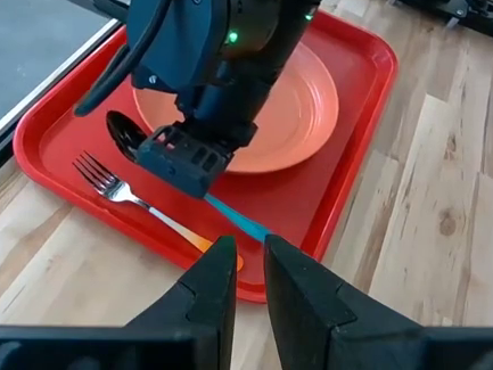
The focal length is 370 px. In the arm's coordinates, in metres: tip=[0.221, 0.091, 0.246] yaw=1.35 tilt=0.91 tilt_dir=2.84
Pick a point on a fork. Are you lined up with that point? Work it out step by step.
Fork: at (138, 200)
Spot straight below the gripper: (204, 362)
Gap right in the image ≈ -0.074 m
Gap up in the image ≈ 0.155 m
Image right, in the arm's axes = (cos(yaw), sin(yaw)) = (cos(1.35), sin(1.35)) = (0.219, 0.976)
Image up, in the arm's axes = (-sin(yaw), cos(yaw)) = (-0.976, 0.219)
Move = gap right × image right + gap up × image up = -0.074 × (0.219, 0.976) + 0.155 × (-0.976, 0.219) = (-0.167, -0.038) m
Goal = tip + move = (0.221, 0.091) + (-0.167, -0.038) = (0.054, 0.053) m
Length of the move = √((-0.167)² + (-0.038)²) = 0.171 m
Lined up (within 0.02 m)? 0.171 ≥ 0.02, so no
